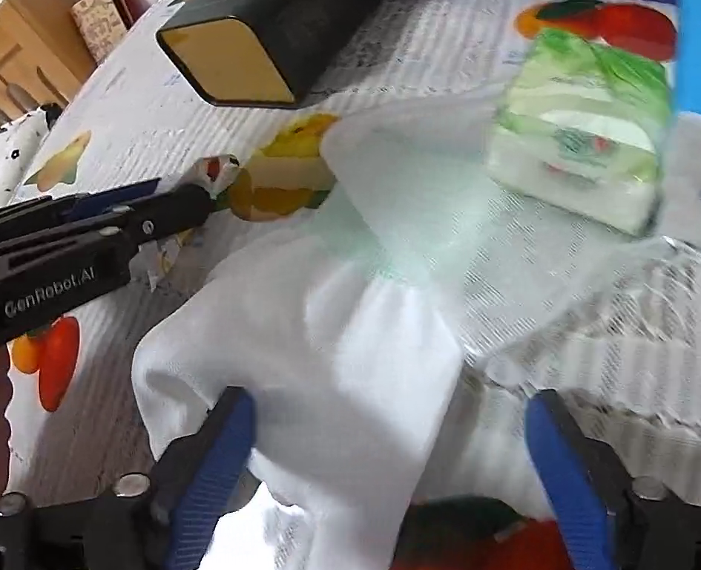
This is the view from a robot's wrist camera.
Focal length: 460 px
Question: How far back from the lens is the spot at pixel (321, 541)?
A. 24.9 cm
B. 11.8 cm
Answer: B

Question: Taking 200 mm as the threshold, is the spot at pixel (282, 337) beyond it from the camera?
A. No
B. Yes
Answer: A

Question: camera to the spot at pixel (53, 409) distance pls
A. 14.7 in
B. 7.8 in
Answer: B

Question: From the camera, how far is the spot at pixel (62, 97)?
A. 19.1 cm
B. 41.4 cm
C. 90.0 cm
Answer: C

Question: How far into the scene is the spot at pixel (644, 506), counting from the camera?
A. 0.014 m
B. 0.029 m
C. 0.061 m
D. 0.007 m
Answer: C

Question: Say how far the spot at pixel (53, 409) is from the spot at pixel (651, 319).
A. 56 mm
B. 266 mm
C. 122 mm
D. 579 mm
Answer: B

